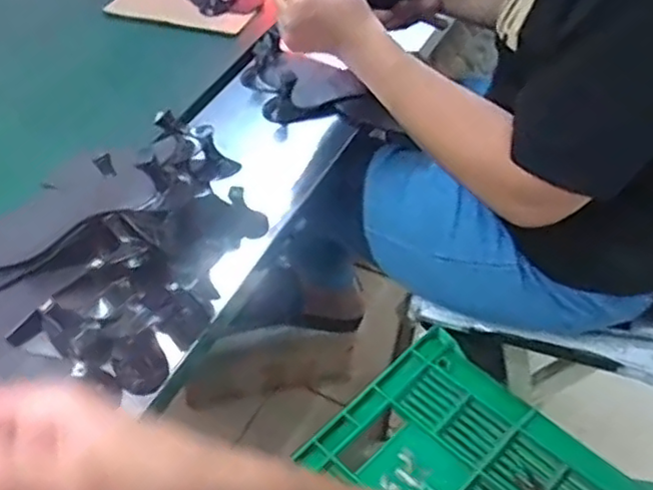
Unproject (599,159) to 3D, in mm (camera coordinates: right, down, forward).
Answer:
(269, -86, 767)

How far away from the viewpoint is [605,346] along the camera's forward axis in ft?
2.86

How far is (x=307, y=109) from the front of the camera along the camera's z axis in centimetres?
87.2

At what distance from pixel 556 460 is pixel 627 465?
74.1cm

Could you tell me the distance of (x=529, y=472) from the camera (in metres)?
0.79

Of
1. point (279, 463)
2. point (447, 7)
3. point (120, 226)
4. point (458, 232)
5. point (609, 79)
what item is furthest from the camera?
point (447, 7)

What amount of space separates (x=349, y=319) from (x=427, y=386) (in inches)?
18.79

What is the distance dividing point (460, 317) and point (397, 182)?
19.4cm

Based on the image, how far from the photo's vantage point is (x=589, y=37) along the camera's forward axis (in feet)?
2.21

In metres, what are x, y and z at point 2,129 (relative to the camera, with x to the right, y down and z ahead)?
(-0.514, -0.186, 0.965)

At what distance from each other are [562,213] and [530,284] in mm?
163

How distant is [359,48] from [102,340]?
14.63 inches

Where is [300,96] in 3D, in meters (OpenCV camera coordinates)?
(-0.041, -0.195, 0.891)

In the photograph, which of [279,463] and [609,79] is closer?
[279,463]

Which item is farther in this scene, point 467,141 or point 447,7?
point 447,7

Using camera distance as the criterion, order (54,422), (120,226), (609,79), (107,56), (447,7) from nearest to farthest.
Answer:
(54,422) → (120,226) → (609,79) → (447,7) → (107,56)

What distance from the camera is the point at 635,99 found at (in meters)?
0.70

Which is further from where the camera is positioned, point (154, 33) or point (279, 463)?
point (154, 33)

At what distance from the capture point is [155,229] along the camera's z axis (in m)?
0.61

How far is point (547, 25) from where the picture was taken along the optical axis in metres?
0.68

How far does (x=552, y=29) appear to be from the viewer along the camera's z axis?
0.69 meters

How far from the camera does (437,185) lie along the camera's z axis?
80.3cm

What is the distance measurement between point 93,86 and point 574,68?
68.4 cm
